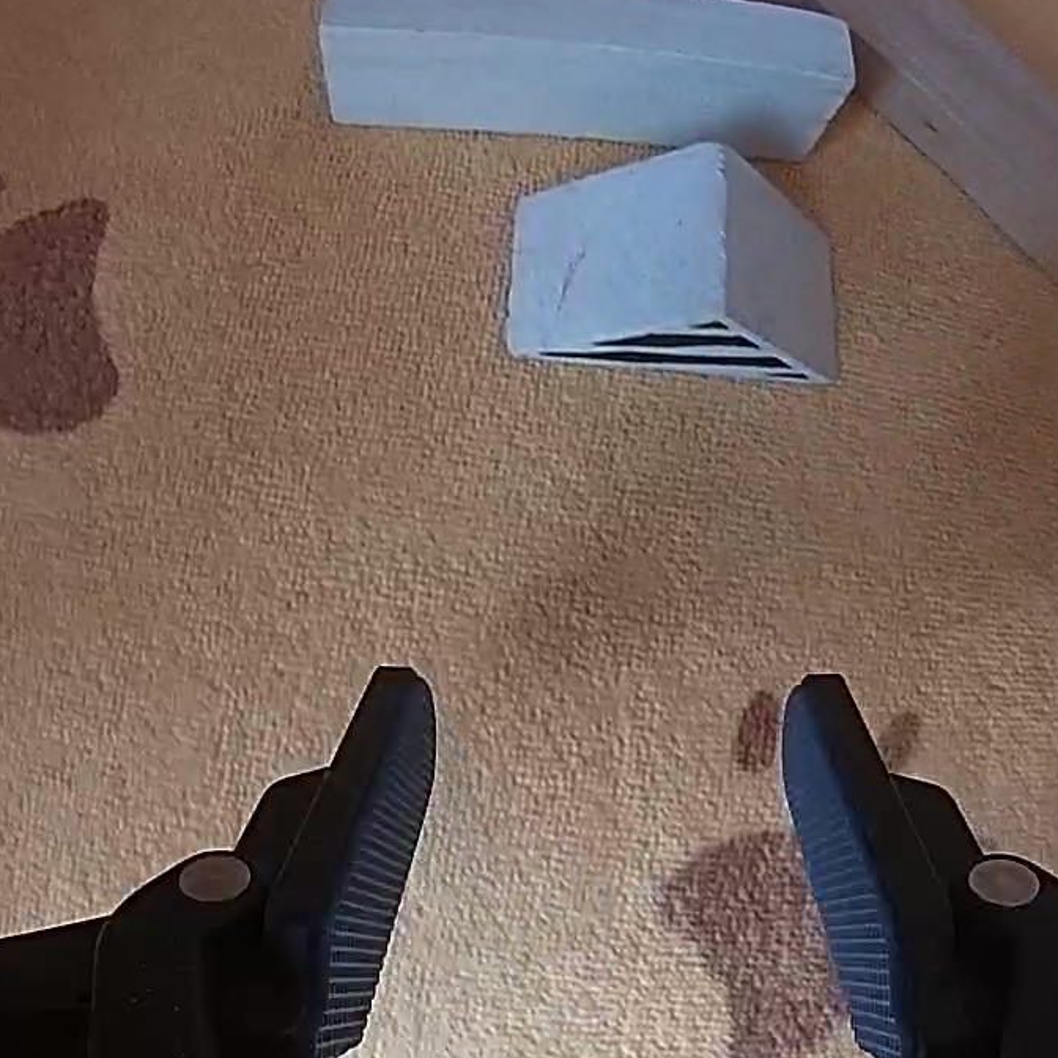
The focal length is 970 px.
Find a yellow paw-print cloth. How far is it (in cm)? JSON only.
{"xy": [287, 558], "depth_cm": 15.0}
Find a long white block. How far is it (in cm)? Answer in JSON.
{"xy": [578, 62], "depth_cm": 15.2}
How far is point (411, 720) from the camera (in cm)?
11.1
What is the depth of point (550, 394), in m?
0.163
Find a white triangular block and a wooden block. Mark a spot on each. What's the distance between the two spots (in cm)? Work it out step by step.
White triangular block: at (673, 290), depth ≈ 14.5 cm
Wooden block: at (956, 109), depth ≈ 17.6 cm
Difference in the image plane ≈ 7.4 cm
Depth difference = 17.6 - 14.5 = 3.1 cm
Distance = √(difference in the image plane² + depth difference²) = √(7.4² + 3.1²) = 8.0 cm
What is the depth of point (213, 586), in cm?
14.6
